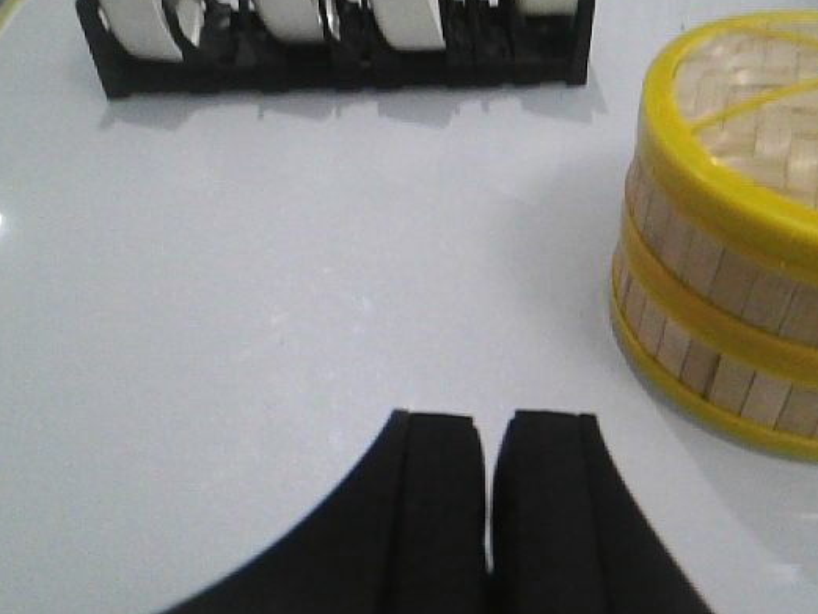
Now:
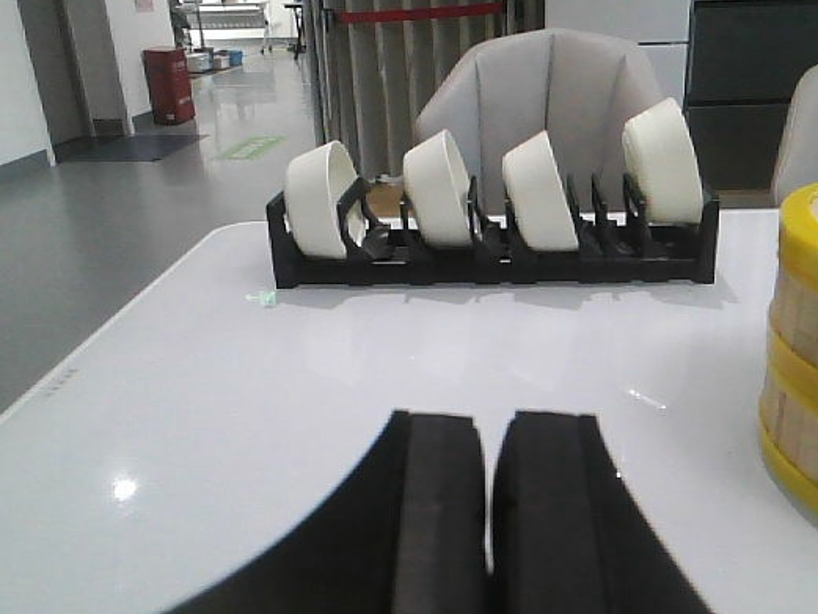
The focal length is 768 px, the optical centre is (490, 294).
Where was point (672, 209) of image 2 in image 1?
[546, 2]
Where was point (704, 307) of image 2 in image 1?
[573, 119]
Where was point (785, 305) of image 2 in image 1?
[639, 191]
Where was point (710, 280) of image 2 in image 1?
[582, 81]
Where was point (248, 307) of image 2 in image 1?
[79, 126]
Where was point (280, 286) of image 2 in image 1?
[110, 95]
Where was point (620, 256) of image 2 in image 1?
[491, 58]
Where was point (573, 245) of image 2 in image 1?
[440, 44]
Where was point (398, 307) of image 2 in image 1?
[251, 125]
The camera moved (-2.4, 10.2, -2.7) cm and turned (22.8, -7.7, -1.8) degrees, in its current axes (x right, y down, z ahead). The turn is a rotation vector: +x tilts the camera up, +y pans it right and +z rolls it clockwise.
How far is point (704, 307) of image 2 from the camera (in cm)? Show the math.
In image 1: (573, 119)
Lens distortion: small
Corrected for the turn = (573, 119) rotated by (-22.8, 7.7, 1.8) degrees = (680, 433)
Parallax in y = 433 - 307 = 126 px
Pixels from centre = 433 - 294 = 139 px
Depth = (focal length * move down - pixels from centre * move ahead) / parallax = (768 * 10.2 - 139 * (-2.7)) / 126 = (7833.6 - (-375.3)) / 126 = 8208.9 / 126 = 65.1 cm
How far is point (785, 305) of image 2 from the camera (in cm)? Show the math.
In image 1: (639, 191)
Lens distortion: small
Corrected for the turn = (639, 191) rotated by (-22.8, 7.7, 1.8) degrees = (755, 511)
Parallax in y = 511 - 305 = 206 px
Pixels from centre = 511 - 294 = 217 px
Depth = (focal length * move down - pixels from centre * move ahead) / parallax = (768 * 10.2 - 217 * (-2.7)) / 206 = (7833.6 - (-585.9)) / 206 = 8419.5 / 206 = 40.9 cm
